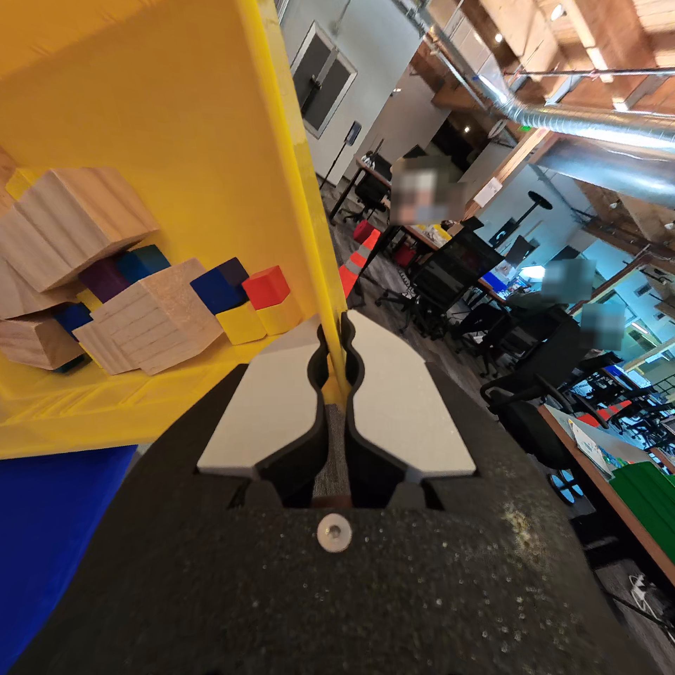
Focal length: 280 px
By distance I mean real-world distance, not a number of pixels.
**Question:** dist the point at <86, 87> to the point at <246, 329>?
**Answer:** About 154 millimeters.

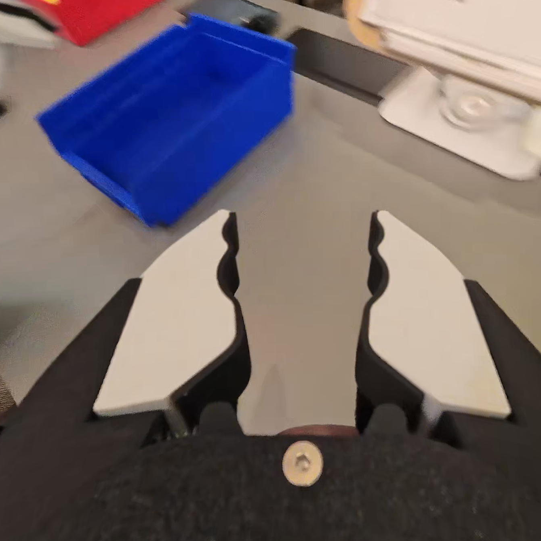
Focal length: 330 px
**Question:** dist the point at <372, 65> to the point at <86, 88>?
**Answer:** About 437 millimeters.

